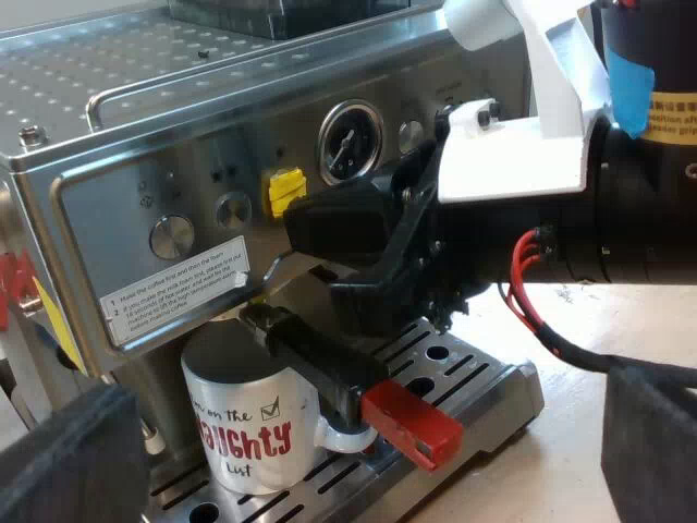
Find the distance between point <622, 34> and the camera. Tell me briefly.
Looking through the camera, point <622, 34> is about 20.9 cm away.
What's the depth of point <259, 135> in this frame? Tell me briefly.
The scene depth at point <259, 135> is 29.4 cm.
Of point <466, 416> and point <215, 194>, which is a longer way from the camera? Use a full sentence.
Seen from the camera, of point <466, 416> and point <215, 194> the further one is point <466, 416>.
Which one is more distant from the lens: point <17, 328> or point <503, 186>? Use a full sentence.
Of point <17, 328> and point <503, 186>, the one sitting further away is point <17, 328>.
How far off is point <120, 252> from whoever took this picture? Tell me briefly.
The distance between the lens and point <120, 252> is 26.6 cm.
